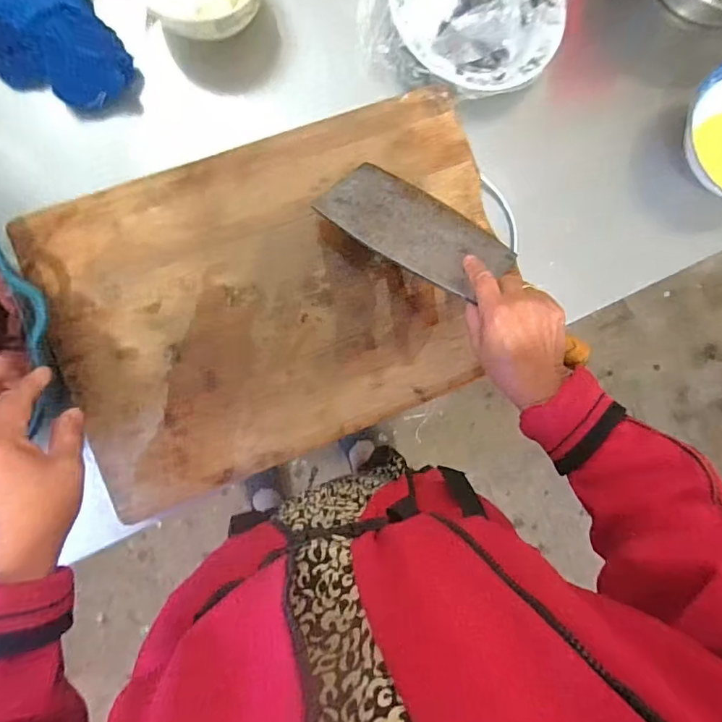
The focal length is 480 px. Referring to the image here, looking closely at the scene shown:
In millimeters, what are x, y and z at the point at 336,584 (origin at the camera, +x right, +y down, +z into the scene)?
(-14, 140, 315)

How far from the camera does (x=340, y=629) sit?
0.289m

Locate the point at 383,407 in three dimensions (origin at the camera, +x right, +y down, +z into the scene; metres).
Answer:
(0.026, 0.050, 0.536)

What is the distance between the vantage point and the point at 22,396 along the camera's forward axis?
0.351m

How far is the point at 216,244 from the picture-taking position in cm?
52.9

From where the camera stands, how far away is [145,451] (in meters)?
0.519

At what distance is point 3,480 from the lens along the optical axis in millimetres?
326

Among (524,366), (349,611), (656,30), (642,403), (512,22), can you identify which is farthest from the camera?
(642,403)

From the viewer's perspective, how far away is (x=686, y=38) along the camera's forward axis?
56.7 centimetres

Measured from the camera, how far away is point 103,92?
1.749ft

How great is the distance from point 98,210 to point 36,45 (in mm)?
173

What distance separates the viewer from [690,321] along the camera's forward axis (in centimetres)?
133.1

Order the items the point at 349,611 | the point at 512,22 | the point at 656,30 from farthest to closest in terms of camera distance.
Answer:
the point at 656,30 → the point at 512,22 → the point at 349,611

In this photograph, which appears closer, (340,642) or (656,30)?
(340,642)

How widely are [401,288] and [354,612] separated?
336 mm

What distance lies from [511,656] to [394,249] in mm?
354

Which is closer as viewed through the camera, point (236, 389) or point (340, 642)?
point (340, 642)

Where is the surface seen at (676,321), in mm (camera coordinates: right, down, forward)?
(886, -112, 1291)

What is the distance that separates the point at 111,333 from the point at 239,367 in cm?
13.2

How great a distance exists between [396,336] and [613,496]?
26.4 cm

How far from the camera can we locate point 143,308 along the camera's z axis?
1.721 ft

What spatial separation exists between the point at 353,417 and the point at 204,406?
15.7 centimetres
